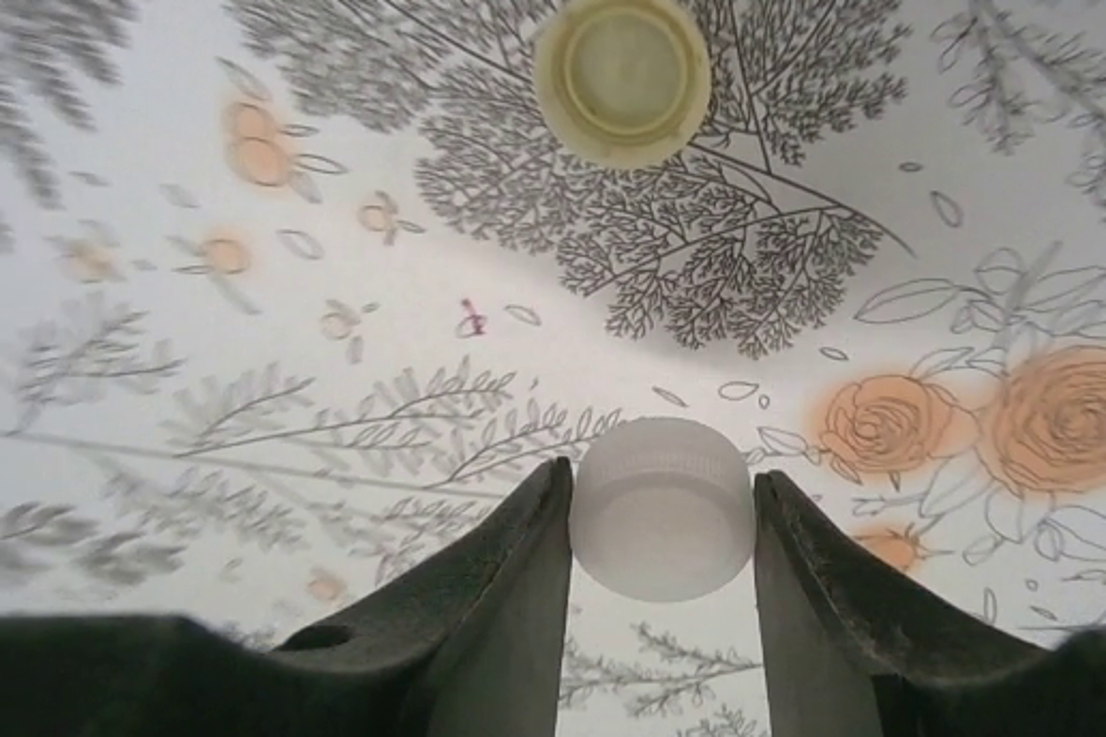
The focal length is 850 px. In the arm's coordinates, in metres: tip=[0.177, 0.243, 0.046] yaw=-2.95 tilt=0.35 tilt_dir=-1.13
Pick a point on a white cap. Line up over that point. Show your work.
White cap: at (661, 517)
Going straight down, the gripper lands at: (663, 482)
Offset right in the picture: about 0.002 m
Offset up in the picture: about 0.003 m
Picture right, in the arm's axes = (cos(yaw), sin(yaw)) = (cos(-2.95), sin(-2.95)) = (-0.982, -0.190)
Picture up, in the arm's axes = (-sin(yaw), cos(yaw)) = (0.190, -0.982)
Move = offset right * picture right + offset up * picture up = 0.002 * (-0.982, -0.190) + 0.003 * (0.190, -0.982) = (-0.001, -0.003) m
New position = tip + move = (0.177, 0.243) + (-0.001, -0.003) = (0.176, 0.240) m
Distance to move = sqrt((-0.001)^2 + (-0.003)^2) = 0.003 m
Lined up before moving (within 0.02 m)? 0.003 < 0.02, so yes
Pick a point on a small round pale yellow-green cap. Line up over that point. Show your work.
Small round pale yellow-green cap: at (622, 67)
Going straight down, the gripper lands at: (663, 482)
Offset right in the picture: about -0.011 m
Offset up in the picture: about 0.063 m
Picture right, in the arm's axes = (cos(yaw), sin(yaw)) = (cos(-2.95), sin(-2.95)) = (-0.982, -0.190)
Picture up, in the arm's axes = (-sin(yaw), cos(yaw)) = (0.190, -0.982)
Move = offset right * picture right + offset up * picture up = -0.011 * (-0.982, -0.190) + 0.063 * (0.190, -0.982) = (0.023, -0.060) m
New position = tip + move = (0.177, 0.243) + (0.023, -0.060) = (0.200, 0.183) m
Distance to move = sqrt(0.023^2 + (-0.060)^2) = 0.064 m
Lined up before moving (within 0.02 m)? 0.064 >= 0.02, so no
